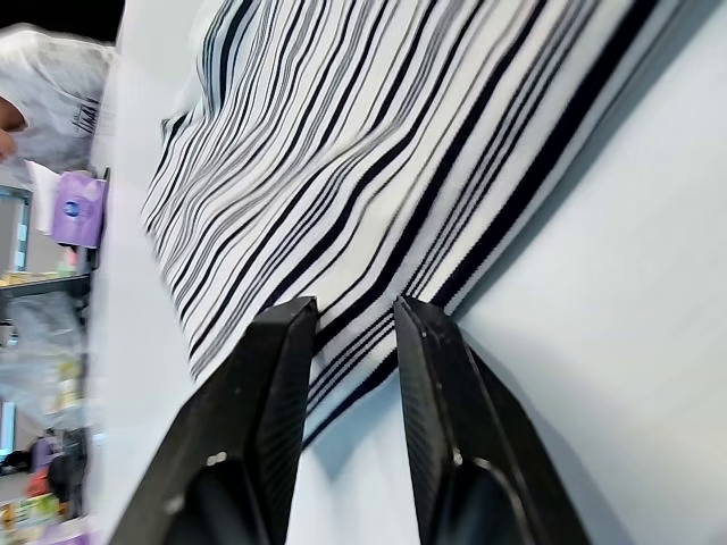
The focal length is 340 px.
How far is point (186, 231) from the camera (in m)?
0.220
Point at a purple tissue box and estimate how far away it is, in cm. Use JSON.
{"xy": [82, 193], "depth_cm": 58.5}
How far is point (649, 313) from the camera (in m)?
0.064
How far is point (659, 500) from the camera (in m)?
0.060
